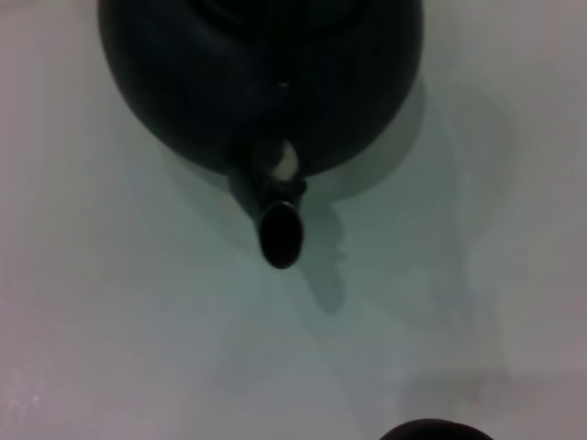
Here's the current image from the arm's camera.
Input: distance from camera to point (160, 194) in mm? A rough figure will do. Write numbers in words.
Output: two hundred sixty millimetres
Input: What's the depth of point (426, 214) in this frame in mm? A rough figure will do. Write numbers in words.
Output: two hundred seventy-eight millimetres
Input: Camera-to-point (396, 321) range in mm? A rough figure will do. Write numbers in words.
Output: two hundred fifty-nine millimetres
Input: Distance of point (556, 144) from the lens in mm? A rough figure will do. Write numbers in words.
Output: three hundred one millimetres
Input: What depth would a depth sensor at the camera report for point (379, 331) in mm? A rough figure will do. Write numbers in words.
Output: two hundred fifty-seven millimetres
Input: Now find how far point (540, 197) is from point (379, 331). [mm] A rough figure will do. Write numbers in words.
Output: one hundred fourteen millimetres
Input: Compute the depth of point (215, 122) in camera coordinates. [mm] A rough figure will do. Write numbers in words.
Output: two hundred one millimetres
